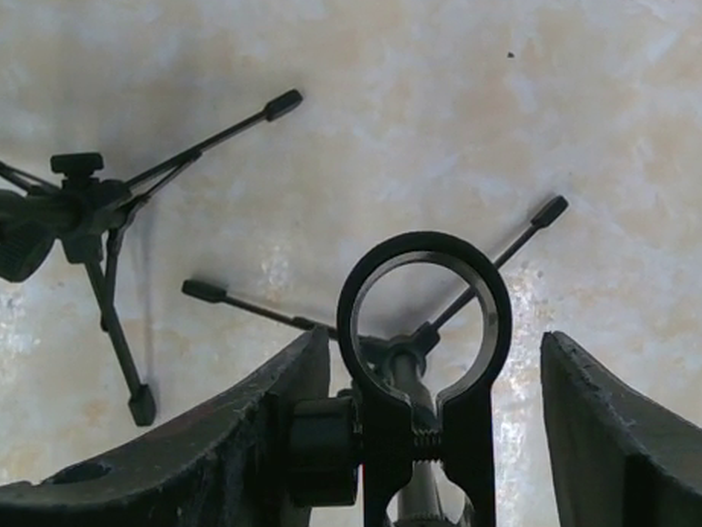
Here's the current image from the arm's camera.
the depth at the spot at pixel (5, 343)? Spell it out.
Three hundred ninety-one millimetres.

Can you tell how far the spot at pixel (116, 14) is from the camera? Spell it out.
Three hundred seventy-six millimetres.

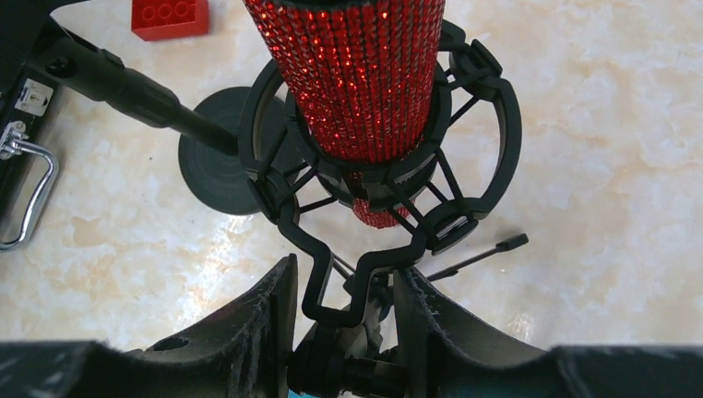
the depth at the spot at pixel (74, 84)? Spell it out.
One hundred eighty millimetres.

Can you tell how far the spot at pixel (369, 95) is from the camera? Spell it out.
Eighty-eight millimetres.

